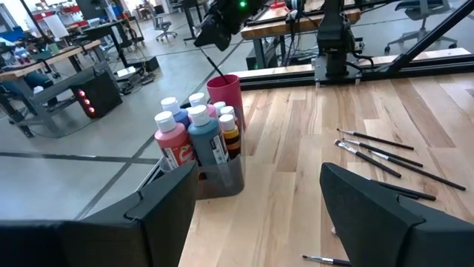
**Question:** What is the Euclidean distance from the gripper fingertips to the white cap located at [164, 119] in cm?
**Answer:** about 28.3 cm

**Question:** What lateral offset do the fingertips have to make up to be aligned with the dark handle located at [359, 154] in cm?
**Answer:** 21.1 cm right

**Question:** How far is the dark handle located at [359, 154] in front of your fingers, counting only the gripper's forward direction in cm?
**Answer:** about 30.5 cm

